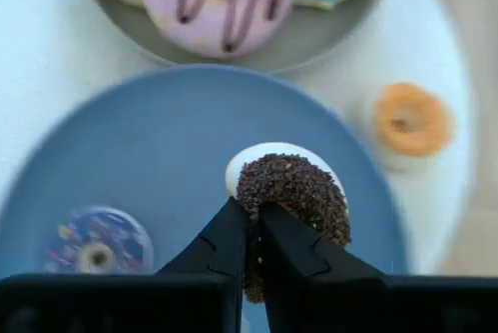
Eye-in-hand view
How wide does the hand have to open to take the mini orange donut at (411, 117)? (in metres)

0.043 metres

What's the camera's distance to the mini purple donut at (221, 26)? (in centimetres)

17.4 centimetres

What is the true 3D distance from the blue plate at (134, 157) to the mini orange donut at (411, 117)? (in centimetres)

15.8 centimetres

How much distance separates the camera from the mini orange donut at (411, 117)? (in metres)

0.181 metres

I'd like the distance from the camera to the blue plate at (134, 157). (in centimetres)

18.1 centimetres

